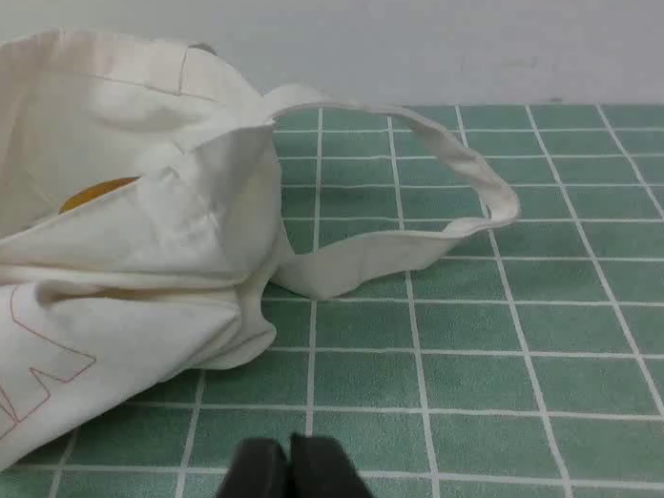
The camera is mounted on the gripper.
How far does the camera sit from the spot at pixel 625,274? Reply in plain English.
In this image, the depth of the spot at pixel 625,274 is roughly 444 mm.
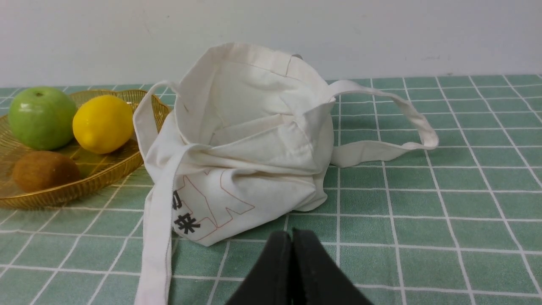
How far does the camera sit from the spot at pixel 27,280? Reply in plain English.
In this image, the depth of the spot at pixel 27,280 is roughly 305 mm.
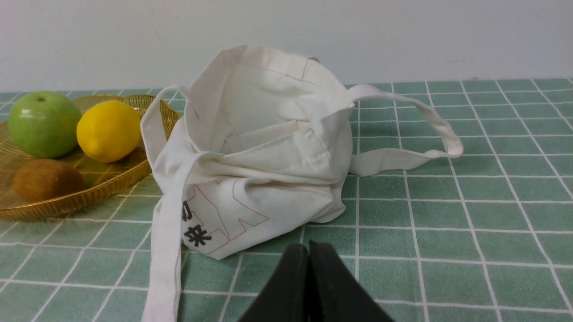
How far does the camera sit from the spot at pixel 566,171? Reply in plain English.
In this image, the depth of the spot at pixel 566,171 is roughly 392 mm.
